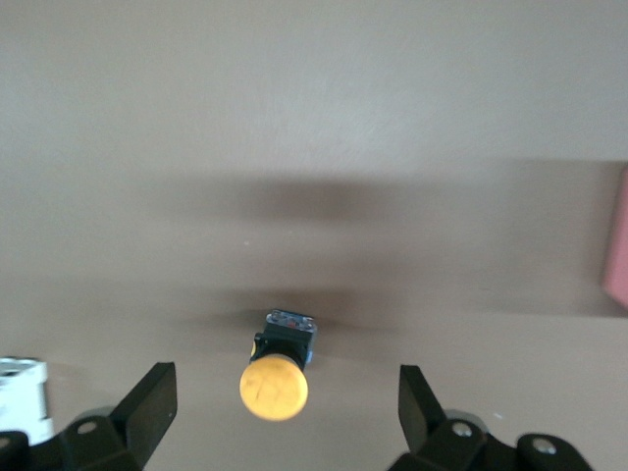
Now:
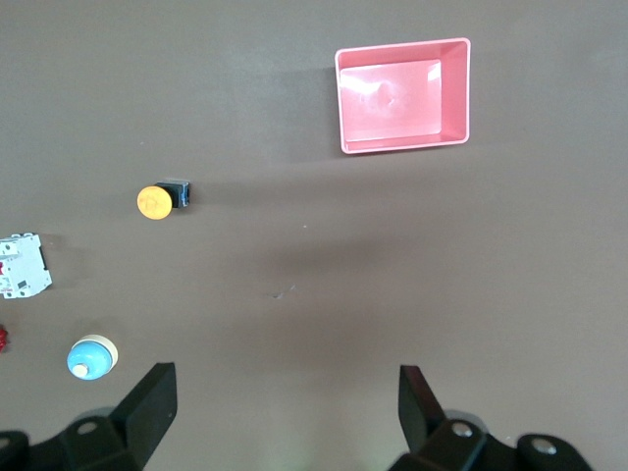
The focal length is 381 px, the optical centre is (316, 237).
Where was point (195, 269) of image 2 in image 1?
[295, 456]
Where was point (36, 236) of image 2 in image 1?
[40, 367]
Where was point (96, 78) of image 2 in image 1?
[194, 126]
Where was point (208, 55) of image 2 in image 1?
[400, 113]
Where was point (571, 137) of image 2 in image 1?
out of view
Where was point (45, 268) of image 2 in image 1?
[46, 416]
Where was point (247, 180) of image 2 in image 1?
[419, 330]
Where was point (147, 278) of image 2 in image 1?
[211, 457]
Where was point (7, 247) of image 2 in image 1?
out of view
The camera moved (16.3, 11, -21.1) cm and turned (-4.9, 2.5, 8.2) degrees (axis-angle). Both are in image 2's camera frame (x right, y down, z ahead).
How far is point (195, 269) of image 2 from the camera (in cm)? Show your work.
In image 1: (295, 456)
Lens distortion: small
With the camera's turn undone = (295, 456) rotated by (4.9, -2.5, -8.2) degrees = (308, 417)
Parallax in y = 417 − 269 = 148 px
Pixels from centre = 417 − 237 = 180 px
Depth = (focal length × move down − pixels from centre × move ahead) ÷ parallax = (381 × 11 − 180 × (-21.1)) ÷ 148 = (4191 − (-3798)) ÷ 148 = 7989 ÷ 148 = 54.0 cm
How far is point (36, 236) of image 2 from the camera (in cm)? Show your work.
In image 1: (40, 367)
Lens distortion: small
With the camera's turn undone = (40, 367) rotated by (4.9, -2.5, -8.2) degrees = (42, 374)
Parallax in y = 374 − 236 = 138 px
Pixels from centre = 374 − 237 = 137 px
Depth = (focal length × move down − pixels from centre × move ahead) ÷ parallax = (381 × 11 − 137 × (-21.1)) ÷ 138 = (4191 − (-2890.7)) ÷ 138 = 7081.7 ÷ 138 = 51.3 cm
